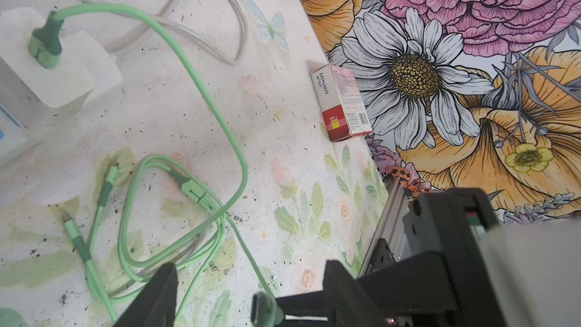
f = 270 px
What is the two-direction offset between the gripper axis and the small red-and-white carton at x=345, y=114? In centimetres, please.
17 cm right and 11 cm down

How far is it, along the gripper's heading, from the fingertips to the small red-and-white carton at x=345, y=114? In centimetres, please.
approx. 39 cm

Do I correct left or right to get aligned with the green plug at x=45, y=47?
left

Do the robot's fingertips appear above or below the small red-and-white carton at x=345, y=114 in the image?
below

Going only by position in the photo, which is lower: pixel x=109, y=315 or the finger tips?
pixel x=109, y=315

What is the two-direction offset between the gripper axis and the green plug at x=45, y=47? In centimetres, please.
11 cm left and 6 cm up

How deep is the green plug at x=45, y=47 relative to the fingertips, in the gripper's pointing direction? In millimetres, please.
approx. 85 mm

